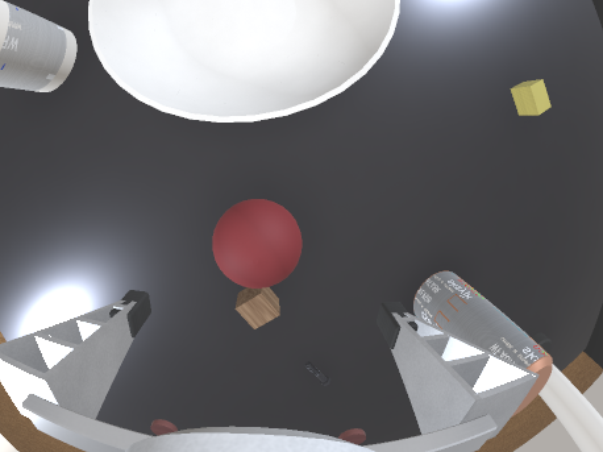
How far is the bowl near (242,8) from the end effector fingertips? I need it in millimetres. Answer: 194 mm
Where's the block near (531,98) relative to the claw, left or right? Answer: right
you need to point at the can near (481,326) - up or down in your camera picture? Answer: down
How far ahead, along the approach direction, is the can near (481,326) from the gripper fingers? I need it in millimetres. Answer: 18 mm
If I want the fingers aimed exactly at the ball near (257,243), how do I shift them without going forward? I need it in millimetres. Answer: left: 5 mm, then up: 17 mm
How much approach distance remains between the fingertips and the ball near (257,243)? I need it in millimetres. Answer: 41 mm
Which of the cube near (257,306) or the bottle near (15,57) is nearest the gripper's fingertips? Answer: the cube
